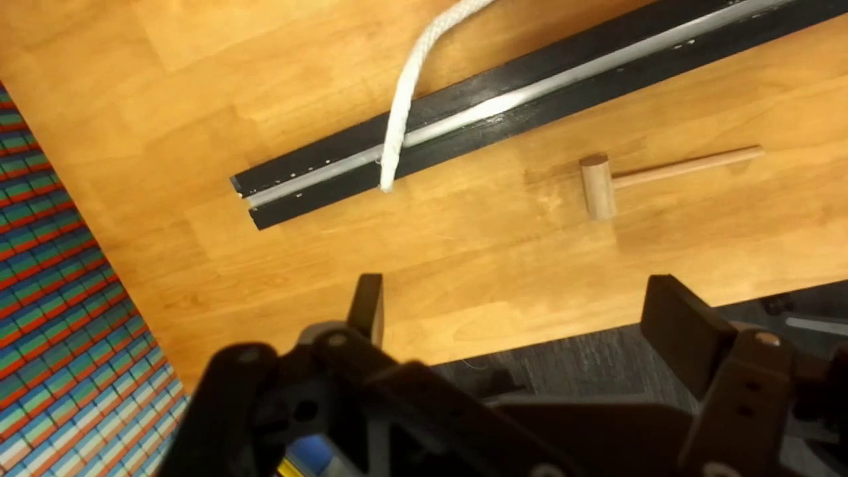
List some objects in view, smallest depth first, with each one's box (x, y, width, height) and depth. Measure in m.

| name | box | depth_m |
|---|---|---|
| black metal rail | [231, 0, 617, 229] | 0.430 |
| white rope | [380, 0, 114, 192] | 0.472 |
| wooden mallet | [580, 146, 185, 75] | 0.514 |

